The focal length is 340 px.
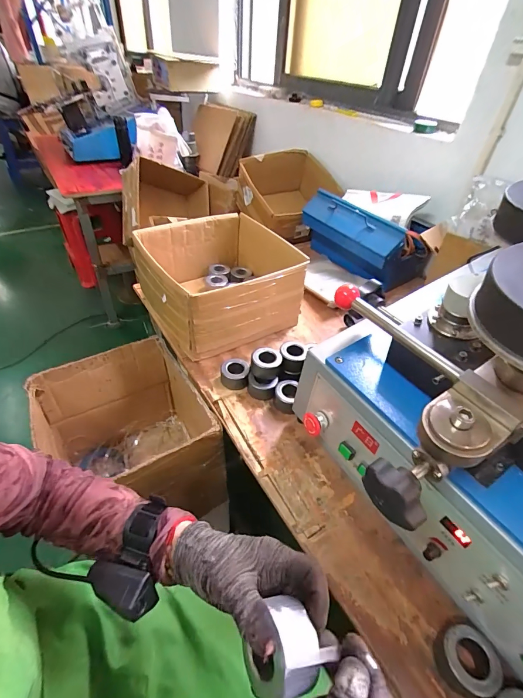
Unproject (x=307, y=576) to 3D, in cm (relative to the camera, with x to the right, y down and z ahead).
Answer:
(3.9, 19.1, 28.3)

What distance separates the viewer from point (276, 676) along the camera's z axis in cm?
24.9

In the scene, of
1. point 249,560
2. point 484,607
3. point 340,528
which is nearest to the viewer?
point 249,560

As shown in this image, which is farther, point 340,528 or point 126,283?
point 126,283

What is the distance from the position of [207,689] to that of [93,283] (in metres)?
2.13

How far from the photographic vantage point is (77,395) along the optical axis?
0.76 metres

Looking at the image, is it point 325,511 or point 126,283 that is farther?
point 126,283

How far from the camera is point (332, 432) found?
1.801 feet

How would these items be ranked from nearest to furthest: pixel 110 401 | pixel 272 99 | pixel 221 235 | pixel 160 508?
1. pixel 160 508
2. pixel 110 401
3. pixel 221 235
4. pixel 272 99

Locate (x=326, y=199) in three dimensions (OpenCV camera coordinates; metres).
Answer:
(0.202, -0.462, 1.040)

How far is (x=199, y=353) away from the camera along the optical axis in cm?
73.0

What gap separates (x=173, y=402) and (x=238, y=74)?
5.572ft

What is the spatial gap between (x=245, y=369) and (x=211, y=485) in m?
0.27

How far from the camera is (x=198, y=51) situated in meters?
1.65

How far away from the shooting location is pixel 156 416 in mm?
913

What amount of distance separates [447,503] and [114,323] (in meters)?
1.75

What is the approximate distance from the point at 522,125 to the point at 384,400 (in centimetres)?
82.4

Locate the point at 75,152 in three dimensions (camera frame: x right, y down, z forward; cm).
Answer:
(-89.8, -95.2, 163.1)

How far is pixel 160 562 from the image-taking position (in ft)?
1.02

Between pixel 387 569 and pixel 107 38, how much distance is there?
88.00 inches

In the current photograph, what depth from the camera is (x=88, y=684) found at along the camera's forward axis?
0.35m

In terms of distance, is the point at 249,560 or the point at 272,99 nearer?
the point at 249,560

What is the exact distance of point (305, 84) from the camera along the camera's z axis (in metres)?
1.41
